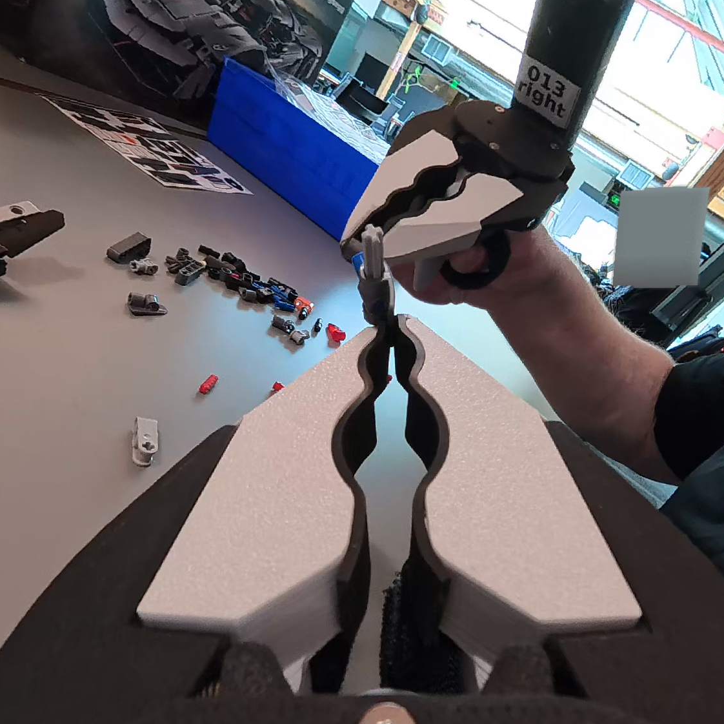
Tell me how far into the scene point x=35, y=266 sits, measured from the camera.
=> 28.7 centimetres
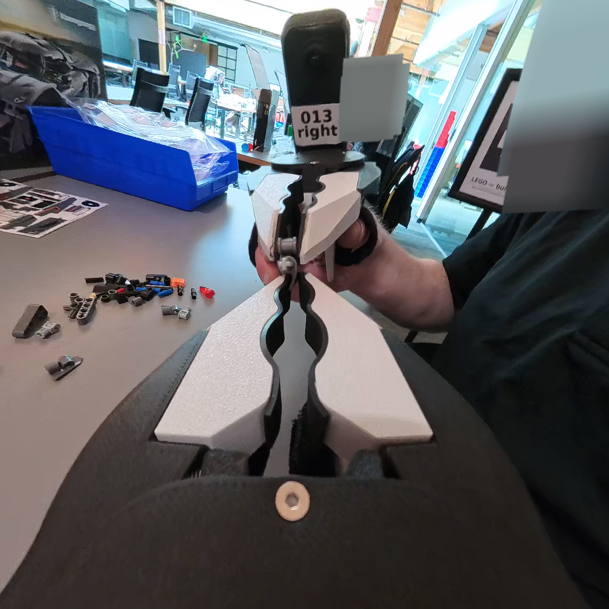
Tell me how far into the scene point x=468, y=319 sits, measured from the camera.
=> 29.2 centimetres
